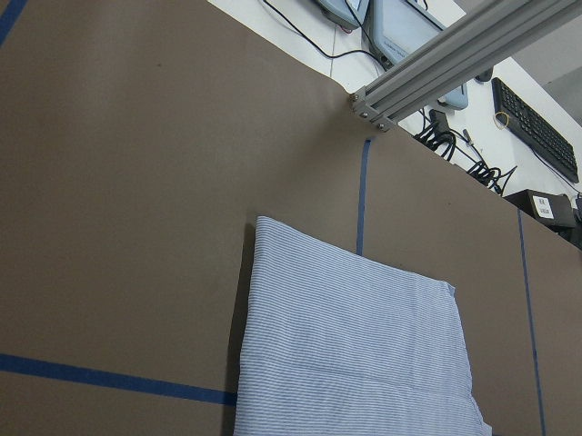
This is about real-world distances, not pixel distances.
Between pixel [128, 256] and pixel [554, 126], the distance is 1479 millimetres.
Measured from the camera, the closer of pixel [296, 175] and pixel [153, 254] is pixel [153, 254].
The depth offset of pixel [554, 126] relative to pixel [67, 101] is 1037 millimetres.
Judging by eye, pixel [128, 256] is 338 millimetres from the camera.
The actual distance between pixel [296, 175] and pixel [559, 274] is close to 643 millimetres.
Pixel [302, 338] lies at roughly 405 millimetres from the camera.
The distance from the camera to pixel [559, 274] comes out to 823 millimetres.
